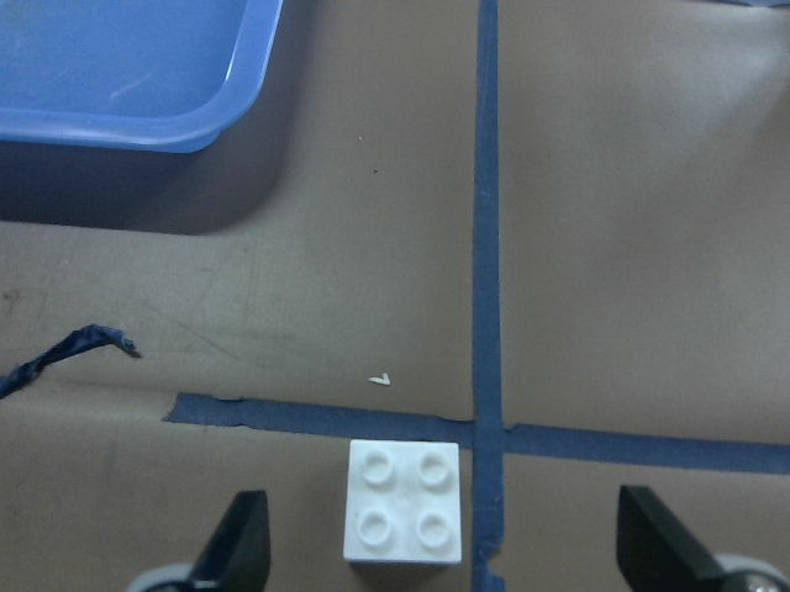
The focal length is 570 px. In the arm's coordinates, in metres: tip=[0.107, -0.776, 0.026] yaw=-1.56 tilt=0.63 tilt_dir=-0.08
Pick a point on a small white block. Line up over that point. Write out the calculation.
Small white block: at (404, 484)
Going straight down, the gripper lands at: (439, 502)
Gap right in the image ≈ -0.010 m
Gap up in the image ≈ 0.005 m
Image right, in the arm's axes = (cos(yaw), sin(yaw)) = (cos(-1.56), sin(-1.56)) = (0.011, -1.000)
Image up, in the arm's axes = (-sin(yaw), cos(yaw)) = (1.000, 0.011)
Move = gap right × image right + gap up × image up = -0.010 × (0.011, -1.000) + 0.005 × (1.000, 0.011) = (0.005, 0.010) m
Goal = tip + move = (0.107, -0.776) + (0.005, 0.010) = (0.112, -0.766) m
Distance to move = √(0.005² + 0.010²) = 0.011 m
Lined up before the move (within 0.02 m)? 0.011 < 0.02, so yes
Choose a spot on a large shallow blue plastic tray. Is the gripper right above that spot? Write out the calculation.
Large shallow blue plastic tray: at (138, 74)
Going straight down, the gripper lands at: (439, 502)
Gap right in the image ≈ -0.124 m
Gap up in the image ≈ 0.187 m
Image right, in the arm's axes = (cos(yaw), sin(yaw)) = (cos(-1.56), sin(-1.56)) = (0.011, -1.000)
Image up, in the arm's axes = (-sin(yaw), cos(yaw)) = (1.000, 0.011)
Move = gap right × image right + gap up × image up = -0.124 × (0.011, -1.000) + 0.187 × (1.000, 0.011) = (0.186, 0.126) m
Goal = tip + move = (0.107, -0.776) + (0.186, 0.126) = (0.293, -0.650) m
Distance to move = √(0.186² + 0.126²) = 0.225 m
Lined up (within 0.02 m)? 0.225 ≥ 0.02, so no
